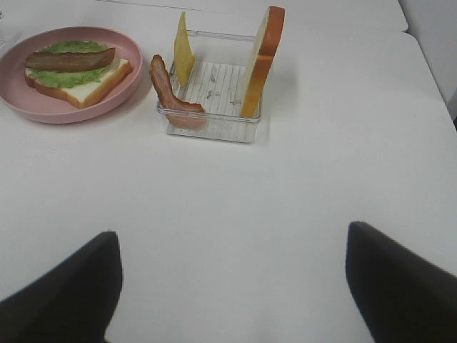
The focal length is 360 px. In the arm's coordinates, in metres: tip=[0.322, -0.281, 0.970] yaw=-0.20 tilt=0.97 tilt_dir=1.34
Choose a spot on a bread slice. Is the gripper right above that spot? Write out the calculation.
Bread slice: at (83, 96)
Going straight down, the gripper lands: below the image
Offset right in the image ≈ -0.178 m
Offset up in the image ≈ 0.305 m
Image right, in the arm's axes = (cos(yaw), sin(yaw)) = (cos(-0.20), sin(-0.20)) = (0.980, -0.199)
Image up, in the arm's axes = (-sin(yaw), cos(yaw)) = (0.199, 0.980)
Move = offset right × image right + offset up × image up = -0.178 × (0.980, -0.199) + 0.305 × (0.199, 0.980) = (-0.114, 0.334) m
Goal = tip + move = (0.322, -0.281) + (-0.114, 0.334) = (0.208, 0.053) m
Distance to move = √((-0.114)² + 0.334²) = 0.353 m
Lined up (within 0.02 m)? 0.353 ≥ 0.02, so no
